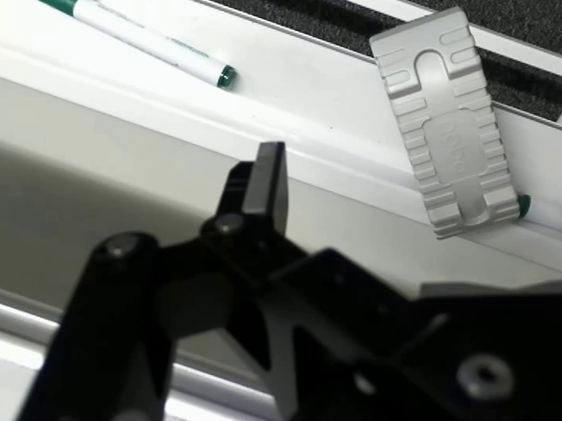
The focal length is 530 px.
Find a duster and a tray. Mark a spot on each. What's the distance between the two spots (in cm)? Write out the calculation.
Duster: pixel (448, 127), depth ≈ 28.0 cm
Tray: pixel (318, 89), depth ≈ 33.6 cm
Offset across the image ≈ 7.7 cm
Depth offset = 33.6 - 28.0 = 5.6 cm
Straight-line distance = √(offset across the image² + depth offset²) = √(7.7² + 5.6²) = 9.5 cm
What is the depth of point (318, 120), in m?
0.34
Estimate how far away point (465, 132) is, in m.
0.28
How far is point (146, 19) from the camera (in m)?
0.33
